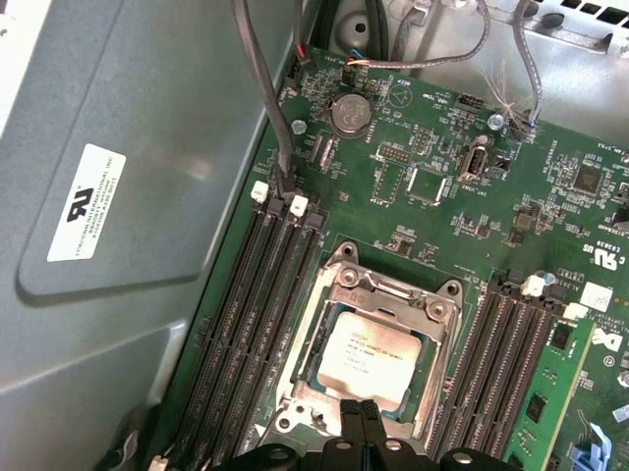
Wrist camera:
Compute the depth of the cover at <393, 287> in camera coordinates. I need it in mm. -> About 191 millimetres
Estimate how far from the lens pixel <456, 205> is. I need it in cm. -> About 19.6 centimetres
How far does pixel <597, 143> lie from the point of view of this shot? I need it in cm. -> About 19.2 centimetres
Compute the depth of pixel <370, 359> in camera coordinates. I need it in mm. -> About 187 millimetres
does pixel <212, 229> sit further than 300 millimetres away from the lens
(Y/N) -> N
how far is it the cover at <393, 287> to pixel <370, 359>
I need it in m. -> About 0.037 metres
